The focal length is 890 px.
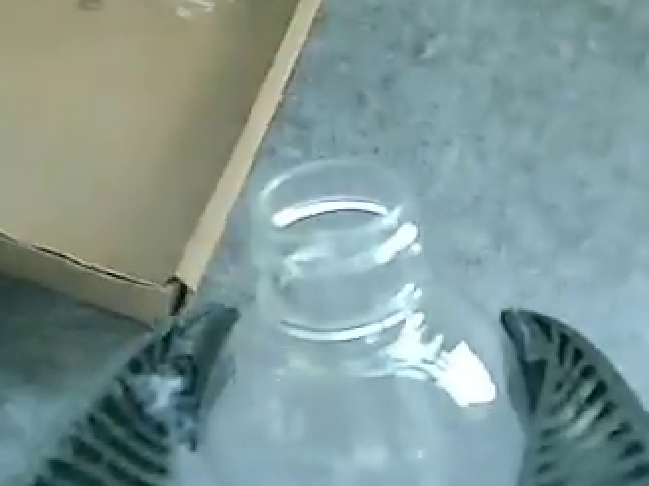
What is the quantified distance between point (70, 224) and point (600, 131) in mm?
178

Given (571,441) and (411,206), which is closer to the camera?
(571,441)

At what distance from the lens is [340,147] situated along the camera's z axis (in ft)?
0.932

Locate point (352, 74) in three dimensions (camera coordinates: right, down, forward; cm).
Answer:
(0.9, -5.7, 29.6)

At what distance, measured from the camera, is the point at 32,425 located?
0.238 metres

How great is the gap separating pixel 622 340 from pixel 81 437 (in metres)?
0.216

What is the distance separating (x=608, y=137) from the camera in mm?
305

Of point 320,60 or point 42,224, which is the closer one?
point 42,224

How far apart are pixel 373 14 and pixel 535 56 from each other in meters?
0.061

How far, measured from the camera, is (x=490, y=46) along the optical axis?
1.019 ft

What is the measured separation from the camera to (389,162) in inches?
11.21

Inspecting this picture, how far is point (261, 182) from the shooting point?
0.275 m

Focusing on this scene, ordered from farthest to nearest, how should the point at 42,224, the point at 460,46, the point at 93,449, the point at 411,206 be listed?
the point at 460,46, the point at 411,206, the point at 42,224, the point at 93,449

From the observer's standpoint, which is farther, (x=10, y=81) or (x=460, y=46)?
(x=460, y=46)

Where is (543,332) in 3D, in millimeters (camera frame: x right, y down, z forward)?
(29, 12, 116)

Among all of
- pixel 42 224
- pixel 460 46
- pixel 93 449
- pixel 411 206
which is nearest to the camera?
pixel 93 449

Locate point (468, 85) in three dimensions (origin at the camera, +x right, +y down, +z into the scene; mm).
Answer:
(50, -54, 302)

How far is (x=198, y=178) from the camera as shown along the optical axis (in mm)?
270

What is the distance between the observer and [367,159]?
284 millimetres

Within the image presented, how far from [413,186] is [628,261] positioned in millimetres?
75

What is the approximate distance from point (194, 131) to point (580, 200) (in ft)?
0.422

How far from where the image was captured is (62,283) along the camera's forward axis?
238 mm

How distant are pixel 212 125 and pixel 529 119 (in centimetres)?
10.9
